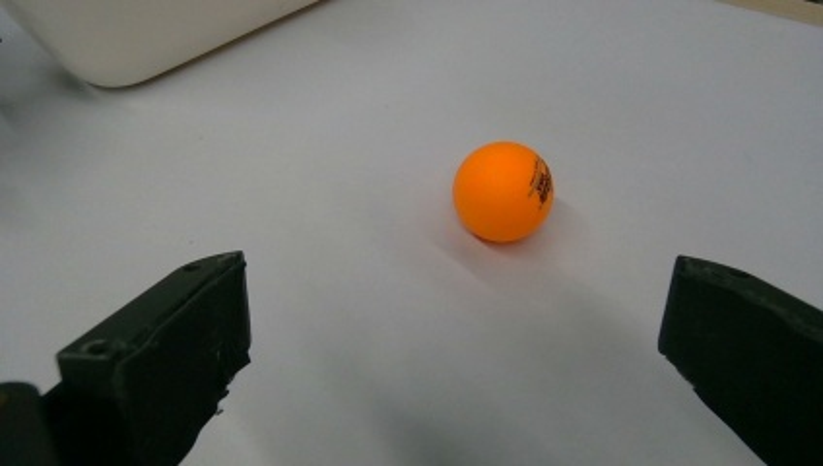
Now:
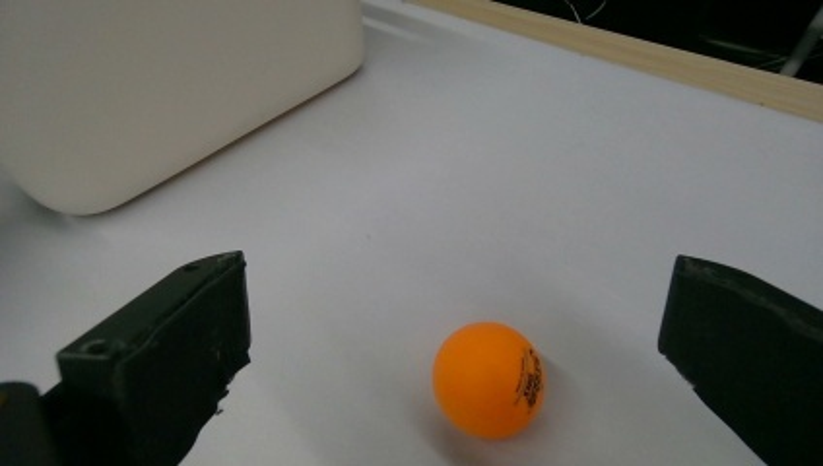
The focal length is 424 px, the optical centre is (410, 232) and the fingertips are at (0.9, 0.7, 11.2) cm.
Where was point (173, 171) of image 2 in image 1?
[196, 53]
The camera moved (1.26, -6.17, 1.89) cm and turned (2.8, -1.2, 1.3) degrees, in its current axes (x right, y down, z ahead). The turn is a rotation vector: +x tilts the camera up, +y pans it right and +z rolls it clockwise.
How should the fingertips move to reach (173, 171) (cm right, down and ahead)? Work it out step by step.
In image 1: (196, 53)
Lens distortion: small
Corrected for the turn = (196, 53) rotated by (-2.8, 1.2, -1.3) degrees = (207, 83)
Disparity in y = 83 − 171 = -88 px
Pixels from centre = 83 − 232 = -149 px
Depth = (focal length × move down − pixels from centre × move ahead) ÷ disparity = (424 × (-6.17) − (-149) × 1.89) ÷ (-88) = (-2616.08 − (-281.61)) ÷ (-88) = -2334.47 ÷ (-88) = 26.5 cm
Right of the camera = (x − centre x) × depth ÷ focal length = (173 − 410) × 26.5 ÷ 424 = -14.8 cm
Down from the camera = (y − centre y) × depth ÷ focal length = (171 − 232) × 26.5 ÷ 424 = -3.8 cm
Offset = (right, down, depth) − fingertips = (-14.8, -3.8, 26.5) − (0.9, 0.7, 11.2) = (-15.7, -4.5, 15.3) cm
Is that point where the fingertips would close? no
